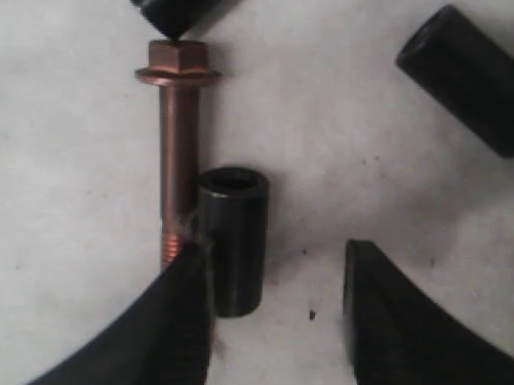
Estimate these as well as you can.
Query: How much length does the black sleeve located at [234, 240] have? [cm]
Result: 3.7 cm
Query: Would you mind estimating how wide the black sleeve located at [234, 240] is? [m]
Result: 0.014 m
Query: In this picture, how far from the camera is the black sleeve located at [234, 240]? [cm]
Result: 12.1 cm
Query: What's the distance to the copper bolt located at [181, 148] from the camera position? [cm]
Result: 12.5 cm
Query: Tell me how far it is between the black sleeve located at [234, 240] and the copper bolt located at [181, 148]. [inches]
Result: 1.0 in
